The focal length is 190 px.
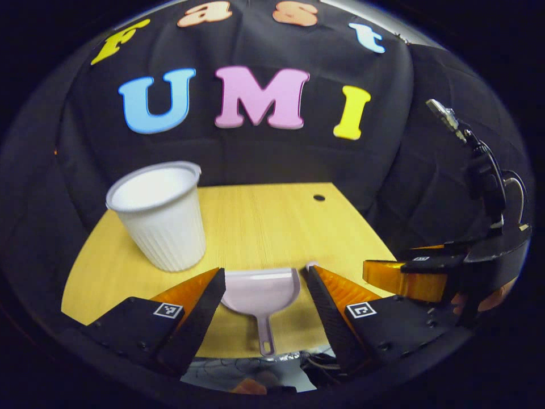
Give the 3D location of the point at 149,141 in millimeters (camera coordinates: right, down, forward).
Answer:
(-366, -219, 417)

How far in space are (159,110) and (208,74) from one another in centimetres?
17.3

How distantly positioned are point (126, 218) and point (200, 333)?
0.209 meters

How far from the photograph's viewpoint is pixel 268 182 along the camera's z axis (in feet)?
2.008

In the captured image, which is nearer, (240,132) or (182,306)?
(182,306)

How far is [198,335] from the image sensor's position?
6.8cm

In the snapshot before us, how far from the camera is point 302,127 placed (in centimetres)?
46.1

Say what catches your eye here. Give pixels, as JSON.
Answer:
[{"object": "yellow wooden desktop", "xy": [264, 227]}]

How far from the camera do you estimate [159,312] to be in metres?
0.061

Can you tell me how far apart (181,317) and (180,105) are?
0.503 m

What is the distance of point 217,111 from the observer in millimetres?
395

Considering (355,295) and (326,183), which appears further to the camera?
(326,183)

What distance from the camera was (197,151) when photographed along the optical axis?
484 millimetres

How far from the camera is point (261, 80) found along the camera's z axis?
0.343 m

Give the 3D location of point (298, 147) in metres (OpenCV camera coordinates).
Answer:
(0.081, -0.195, 0.514)

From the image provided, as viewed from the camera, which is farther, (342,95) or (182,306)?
(342,95)

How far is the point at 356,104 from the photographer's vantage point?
0.400m

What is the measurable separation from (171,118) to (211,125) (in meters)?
0.121
